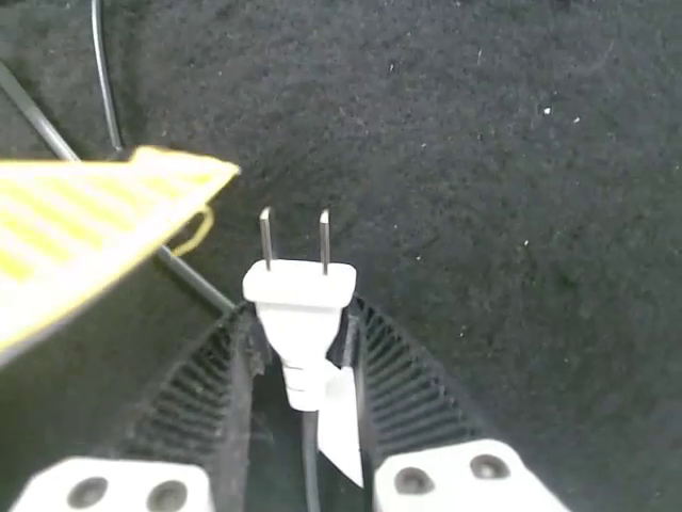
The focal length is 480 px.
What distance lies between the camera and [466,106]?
161 millimetres

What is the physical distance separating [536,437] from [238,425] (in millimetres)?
117

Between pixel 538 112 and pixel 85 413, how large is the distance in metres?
0.175

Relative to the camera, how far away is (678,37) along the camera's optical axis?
0.168m

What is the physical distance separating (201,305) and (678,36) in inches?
7.37

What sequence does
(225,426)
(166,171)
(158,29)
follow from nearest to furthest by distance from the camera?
(166,171) < (225,426) < (158,29)

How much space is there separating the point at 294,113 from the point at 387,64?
0.112 feet

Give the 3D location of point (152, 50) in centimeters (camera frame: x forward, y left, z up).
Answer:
(15.1, 5.6, 6.2)

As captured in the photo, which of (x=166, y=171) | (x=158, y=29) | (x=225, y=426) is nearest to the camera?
(x=166, y=171)

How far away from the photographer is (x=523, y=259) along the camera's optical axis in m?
0.163

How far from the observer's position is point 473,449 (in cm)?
7.7

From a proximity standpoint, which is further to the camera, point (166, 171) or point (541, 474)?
point (541, 474)

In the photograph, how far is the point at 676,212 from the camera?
0.169 meters

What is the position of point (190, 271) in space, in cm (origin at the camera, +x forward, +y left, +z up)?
(15.3, 4.6, -0.7)

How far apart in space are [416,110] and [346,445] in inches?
4.25

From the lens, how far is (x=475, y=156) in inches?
6.34

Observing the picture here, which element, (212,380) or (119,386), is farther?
(119,386)

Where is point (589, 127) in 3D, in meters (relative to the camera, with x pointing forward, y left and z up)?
(0.165, -0.086, 0.041)

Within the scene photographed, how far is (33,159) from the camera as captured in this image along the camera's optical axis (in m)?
0.149

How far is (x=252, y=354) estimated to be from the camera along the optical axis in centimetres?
11.1

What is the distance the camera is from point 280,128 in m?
0.155

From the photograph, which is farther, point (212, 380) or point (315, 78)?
point (315, 78)

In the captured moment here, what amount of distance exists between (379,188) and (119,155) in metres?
0.082
